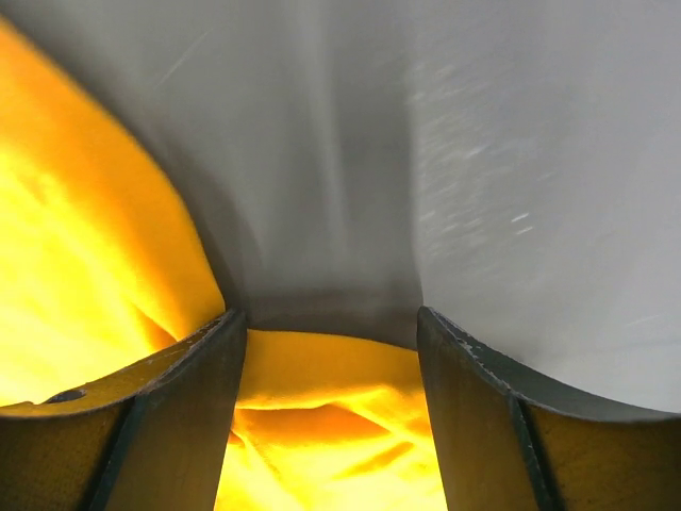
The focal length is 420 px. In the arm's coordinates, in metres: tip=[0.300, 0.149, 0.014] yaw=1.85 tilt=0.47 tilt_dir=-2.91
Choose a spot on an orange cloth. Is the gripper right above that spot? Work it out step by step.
Orange cloth: at (108, 277)
Where the gripper would land: (329, 311)
Gap right in the picture: about -0.070 m
Gap up in the picture: about 0.020 m
Picture right, in the arm's axes = (cos(yaw), sin(yaw)) = (cos(1.85), sin(1.85)) = (-0.276, 0.961)
Picture up, in the arm's axes = (-sin(yaw), cos(yaw)) = (-0.961, -0.276)
Move = gap right * picture right + gap up * picture up = -0.070 * (-0.276, 0.961) + 0.020 * (-0.961, -0.276) = (0.000, -0.073) m
Goal = tip + move = (0.300, 0.149) + (0.000, -0.073) = (0.300, 0.076) m
Length of the move = sqrt(0.000^2 + (-0.073)^2) = 0.073 m
Lined up (within 0.02 m)? 0.073 >= 0.02, so no
